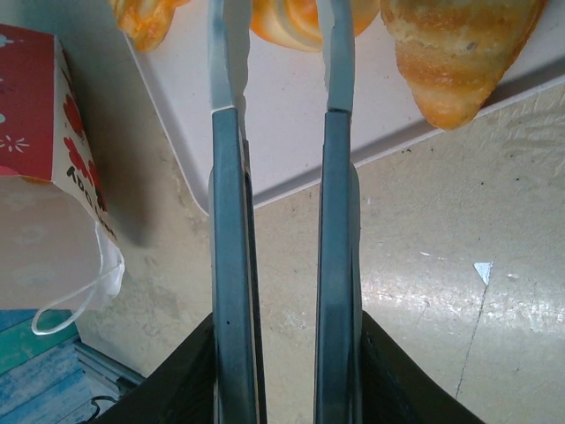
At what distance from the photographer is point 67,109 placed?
35.9cm

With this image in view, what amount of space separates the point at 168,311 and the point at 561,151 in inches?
16.71

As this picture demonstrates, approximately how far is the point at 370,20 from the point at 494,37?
0.077m

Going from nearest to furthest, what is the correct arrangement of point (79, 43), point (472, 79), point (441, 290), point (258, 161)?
point (472, 79), point (441, 290), point (258, 161), point (79, 43)

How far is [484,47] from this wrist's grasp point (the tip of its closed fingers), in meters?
0.124

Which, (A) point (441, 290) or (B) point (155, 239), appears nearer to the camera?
(A) point (441, 290)

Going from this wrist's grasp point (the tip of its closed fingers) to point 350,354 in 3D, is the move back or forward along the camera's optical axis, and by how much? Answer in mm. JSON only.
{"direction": "back", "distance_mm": 18}

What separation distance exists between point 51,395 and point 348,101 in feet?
3.054

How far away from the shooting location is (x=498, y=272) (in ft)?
0.615

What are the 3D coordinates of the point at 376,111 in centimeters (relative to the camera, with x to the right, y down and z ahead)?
(5.5, -5.7, 20.2)

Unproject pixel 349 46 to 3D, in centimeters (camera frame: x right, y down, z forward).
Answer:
(1.8, -4.4, 9.2)

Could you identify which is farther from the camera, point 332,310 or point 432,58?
point 432,58

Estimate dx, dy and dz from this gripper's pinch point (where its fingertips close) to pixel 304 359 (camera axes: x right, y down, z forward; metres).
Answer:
(0.018, 0.100, 0.211)

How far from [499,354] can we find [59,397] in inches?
34.85

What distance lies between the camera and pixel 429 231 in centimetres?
20.5

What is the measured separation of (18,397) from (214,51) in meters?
0.898

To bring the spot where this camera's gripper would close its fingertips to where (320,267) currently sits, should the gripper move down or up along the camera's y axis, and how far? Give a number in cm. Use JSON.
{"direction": "up", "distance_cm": 1.9}

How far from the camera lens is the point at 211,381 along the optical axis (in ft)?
0.258

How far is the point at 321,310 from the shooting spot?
79 millimetres

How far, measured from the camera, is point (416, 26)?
0.137 meters

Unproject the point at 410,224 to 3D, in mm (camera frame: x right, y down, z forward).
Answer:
(78, 9, 211)

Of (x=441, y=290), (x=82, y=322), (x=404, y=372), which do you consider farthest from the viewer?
(x=82, y=322)

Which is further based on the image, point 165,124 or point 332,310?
point 165,124

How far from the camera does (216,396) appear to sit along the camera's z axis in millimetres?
76

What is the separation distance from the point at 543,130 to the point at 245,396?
0.172 meters

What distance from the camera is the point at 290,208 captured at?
267 millimetres

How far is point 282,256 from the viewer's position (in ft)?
0.938
